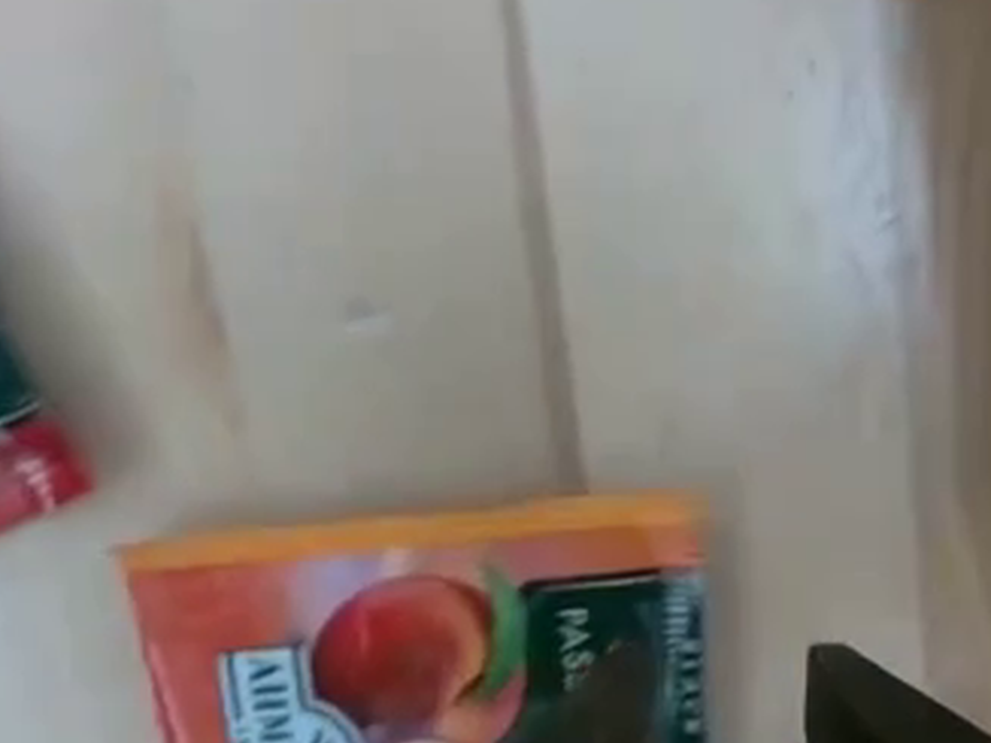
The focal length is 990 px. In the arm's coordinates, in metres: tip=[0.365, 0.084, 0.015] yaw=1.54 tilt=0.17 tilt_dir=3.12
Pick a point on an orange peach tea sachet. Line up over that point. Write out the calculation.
Orange peach tea sachet: pixel (371, 647)
Where the gripper would land: (719, 605)
Gap right in the picture: about -0.047 m
Gap up in the picture: about -0.003 m
Picture right, in the arm's axes = (cos(yaw), sin(yaw)) = (cos(1.54), sin(1.54)) = (0.031, 1.000)
Picture up, in the arm's axes = (-sin(yaw), cos(yaw)) = (-1.000, 0.031)
Move = gap right * picture right + gap up * picture up = -0.047 * (0.031, 1.000) + (-0.003) * (-1.000, 0.031) = (0.002, -0.047) m
Target = tip + move = (0.365, 0.084) + (0.002, -0.047) = (0.367, 0.037) m
Distance to move = sqrt(0.002^2 + (-0.047)^2) = 0.047 m
Lined up before the move (within 0.02 m)? 0.047 >= 0.02, so no
